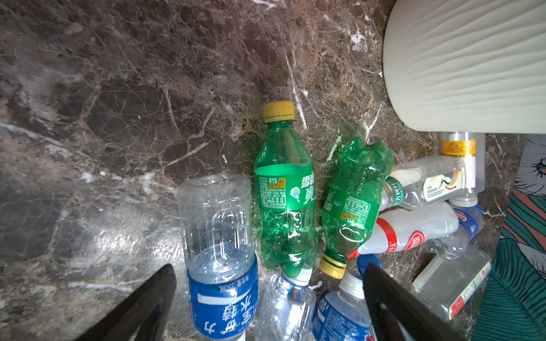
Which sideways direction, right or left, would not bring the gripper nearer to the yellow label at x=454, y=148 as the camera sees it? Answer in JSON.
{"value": "left"}
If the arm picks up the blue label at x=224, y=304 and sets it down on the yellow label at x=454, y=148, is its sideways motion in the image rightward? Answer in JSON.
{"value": "yes"}
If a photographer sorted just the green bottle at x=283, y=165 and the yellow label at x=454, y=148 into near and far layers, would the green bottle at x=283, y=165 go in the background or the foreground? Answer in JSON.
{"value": "the foreground"}
